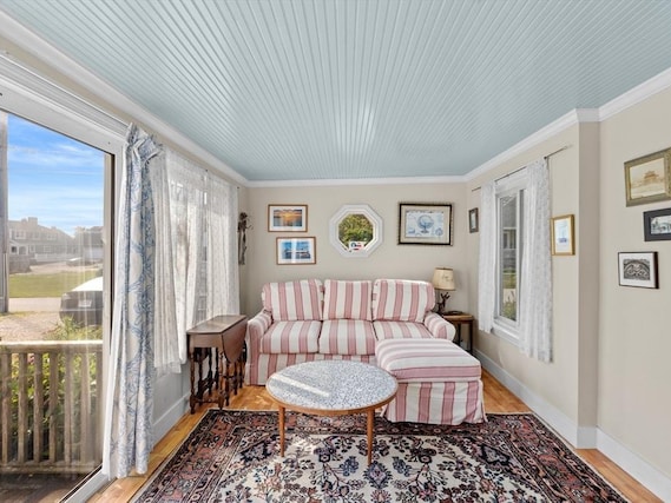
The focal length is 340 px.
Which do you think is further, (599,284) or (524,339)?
(524,339)

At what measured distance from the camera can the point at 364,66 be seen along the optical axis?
66.0 inches

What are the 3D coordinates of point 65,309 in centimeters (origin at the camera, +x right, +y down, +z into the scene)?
(-146, 31, 184)

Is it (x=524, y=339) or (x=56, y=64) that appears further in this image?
(x=524, y=339)

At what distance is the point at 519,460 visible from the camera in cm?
218

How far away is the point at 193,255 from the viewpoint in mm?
2930

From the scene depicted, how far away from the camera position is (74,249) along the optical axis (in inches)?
74.4

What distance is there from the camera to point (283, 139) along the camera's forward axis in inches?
113

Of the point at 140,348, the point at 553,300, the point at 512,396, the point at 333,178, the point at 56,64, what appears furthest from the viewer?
the point at 333,178

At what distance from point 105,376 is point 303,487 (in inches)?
54.0

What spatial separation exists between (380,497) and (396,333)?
1719 millimetres

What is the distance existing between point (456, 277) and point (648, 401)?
244 centimetres

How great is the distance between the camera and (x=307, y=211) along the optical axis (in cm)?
445

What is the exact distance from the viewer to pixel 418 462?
2155 millimetres

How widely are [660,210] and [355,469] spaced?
2.31 m

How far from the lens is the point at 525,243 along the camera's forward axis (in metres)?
2.89

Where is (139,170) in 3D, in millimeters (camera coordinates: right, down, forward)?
(-1181, -491, 2046)

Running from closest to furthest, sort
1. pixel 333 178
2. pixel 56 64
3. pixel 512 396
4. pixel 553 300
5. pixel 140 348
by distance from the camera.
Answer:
pixel 56 64
pixel 140 348
pixel 553 300
pixel 512 396
pixel 333 178

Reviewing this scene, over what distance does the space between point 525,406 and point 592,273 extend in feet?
4.38

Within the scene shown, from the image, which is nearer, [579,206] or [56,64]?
[56,64]

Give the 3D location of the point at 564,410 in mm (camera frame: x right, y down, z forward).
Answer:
(1689, 1175, 2461)

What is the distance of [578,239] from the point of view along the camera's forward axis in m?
2.32

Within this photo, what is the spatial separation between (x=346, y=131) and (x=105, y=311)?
2.07 m
